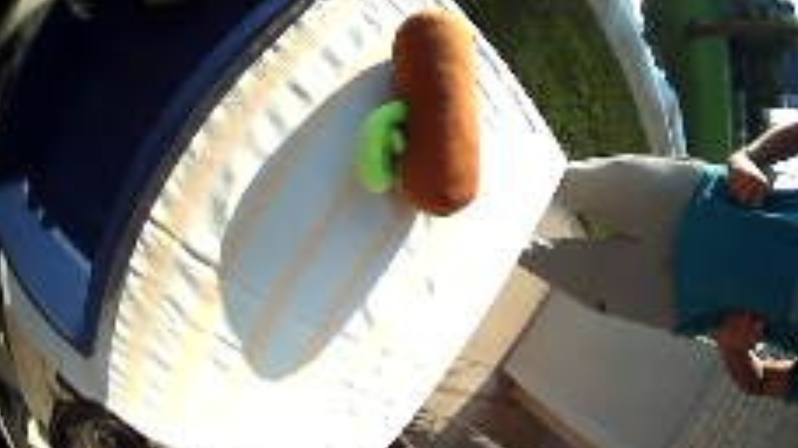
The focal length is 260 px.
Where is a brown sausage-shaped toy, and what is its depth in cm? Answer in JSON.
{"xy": [435, 43], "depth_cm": 20.2}
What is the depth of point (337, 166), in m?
0.257
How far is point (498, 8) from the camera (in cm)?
114.2
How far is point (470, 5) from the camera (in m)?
1.063
